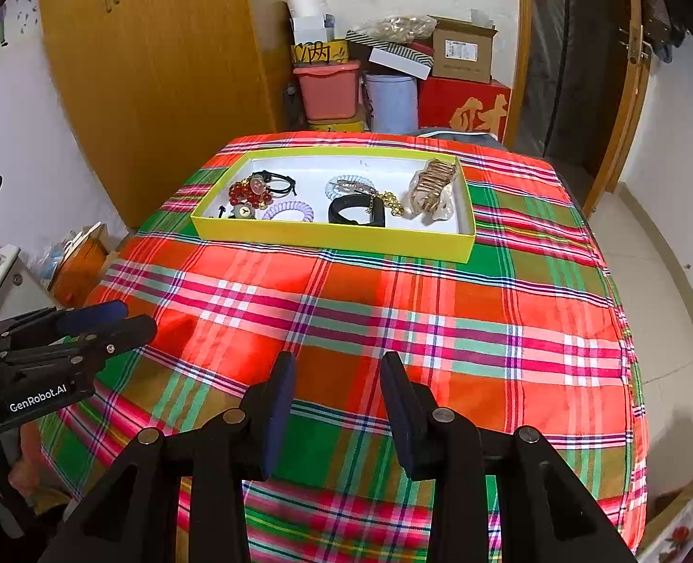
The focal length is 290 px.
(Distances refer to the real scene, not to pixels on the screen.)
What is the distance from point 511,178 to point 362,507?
1.345ft

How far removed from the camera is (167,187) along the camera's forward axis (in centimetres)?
87.5

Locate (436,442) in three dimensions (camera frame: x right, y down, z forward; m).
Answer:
(0.026, 0.045, 0.070)

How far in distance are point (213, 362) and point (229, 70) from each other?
759mm

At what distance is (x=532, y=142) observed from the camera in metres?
1.376

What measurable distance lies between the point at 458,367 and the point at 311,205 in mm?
222

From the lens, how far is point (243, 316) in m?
0.228

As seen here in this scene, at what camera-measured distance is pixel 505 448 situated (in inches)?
2.59

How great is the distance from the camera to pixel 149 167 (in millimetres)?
799

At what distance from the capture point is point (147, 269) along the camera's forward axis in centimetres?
27.2

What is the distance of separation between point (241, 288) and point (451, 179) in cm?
22.0

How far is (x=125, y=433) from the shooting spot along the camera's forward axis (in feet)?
0.521

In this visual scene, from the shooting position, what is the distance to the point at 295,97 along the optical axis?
0.818m

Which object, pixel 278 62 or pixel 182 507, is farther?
pixel 278 62

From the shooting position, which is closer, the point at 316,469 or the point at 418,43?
the point at 316,469

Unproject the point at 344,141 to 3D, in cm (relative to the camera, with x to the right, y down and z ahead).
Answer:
(-0.2, -21.6, 41.6)

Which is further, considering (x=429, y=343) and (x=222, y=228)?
(x=222, y=228)
